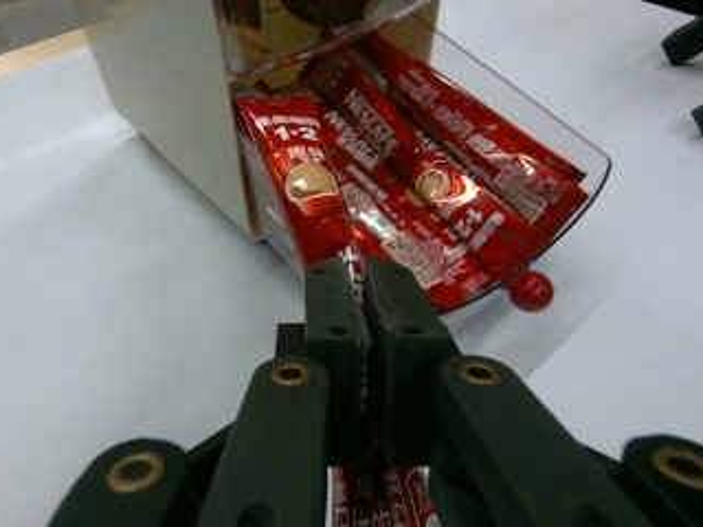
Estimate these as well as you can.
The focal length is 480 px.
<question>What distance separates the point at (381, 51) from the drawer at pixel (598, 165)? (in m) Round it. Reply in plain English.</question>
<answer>A straight line from the point at (381, 51) to the drawer at pixel (598, 165) would be 0.11 metres long.</answer>
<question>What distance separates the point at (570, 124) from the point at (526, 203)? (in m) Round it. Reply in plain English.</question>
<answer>A straight line from the point at (570, 124) to the point at (526, 203) would be 0.16 metres long.</answer>
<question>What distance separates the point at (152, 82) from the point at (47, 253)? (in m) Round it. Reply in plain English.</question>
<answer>A straight line from the point at (152, 82) to the point at (47, 253) would be 0.11 metres long.</answer>
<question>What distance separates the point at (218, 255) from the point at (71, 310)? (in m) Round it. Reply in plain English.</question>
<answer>A straight line from the point at (218, 255) to the point at (71, 310) would be 0.08 metres long.</answer>
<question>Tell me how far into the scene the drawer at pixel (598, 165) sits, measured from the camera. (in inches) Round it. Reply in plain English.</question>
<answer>The drawer at pixel (598, 165) appears at a camera distance of 8 inches.</answer>
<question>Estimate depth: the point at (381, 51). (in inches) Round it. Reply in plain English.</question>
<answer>The point at (381, 51) sits 9 inches from the camera.</answer>
